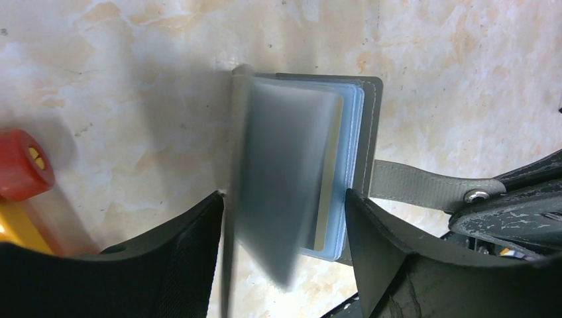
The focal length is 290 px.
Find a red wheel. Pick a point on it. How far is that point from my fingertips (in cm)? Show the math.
Where the fingertips would meet: pixel (285, 196), depth ≈ 14.9 cm
Red wheel: pixel (26, 168), depth ≈ 10.4 cm
Ahead = object depth - fingertip depth = 10.4 - 14.9 = -4.5 cm
Right of the fingertips ≈ -9.5 cm
Down from the fingertips ≈ -1.6 cm
Distance = sqrt(ahead^2 + right^2 + down^2) = sqrt((-4.5)^2 + (-9.5)^2 + (-1.6)^2) = 10.6 cm
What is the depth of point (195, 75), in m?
0.151
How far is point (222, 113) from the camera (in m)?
0.163
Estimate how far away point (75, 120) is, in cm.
12.9
